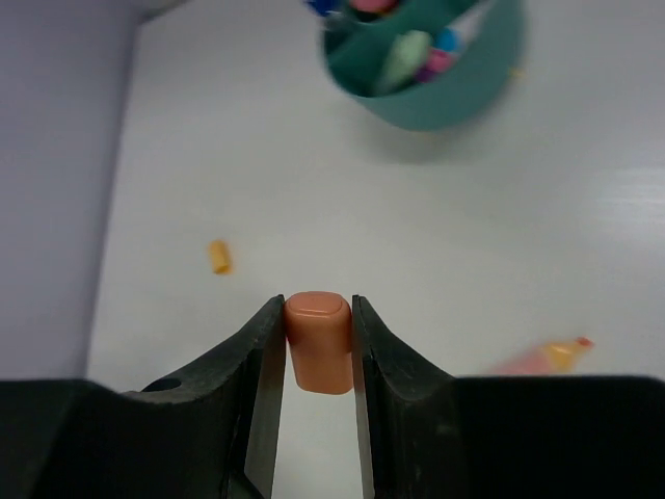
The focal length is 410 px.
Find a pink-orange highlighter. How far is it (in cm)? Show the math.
Position in the image: (557, 358)
Edge pixels: (496, 367), (584, 354)
Size in the image = sqrt((584 - 496)^2 + (367 - 354)^2) = 89 px
Physical size ≈ 6.0 cm
Distance = focal length * physical size / size in the image = 410 * 6.0 / 89 = 27.6 cm
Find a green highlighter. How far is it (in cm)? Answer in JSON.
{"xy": [409, 51], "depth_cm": 29.5}
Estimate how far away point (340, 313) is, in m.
0.14
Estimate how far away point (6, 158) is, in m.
0.63
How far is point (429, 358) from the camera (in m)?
0.35
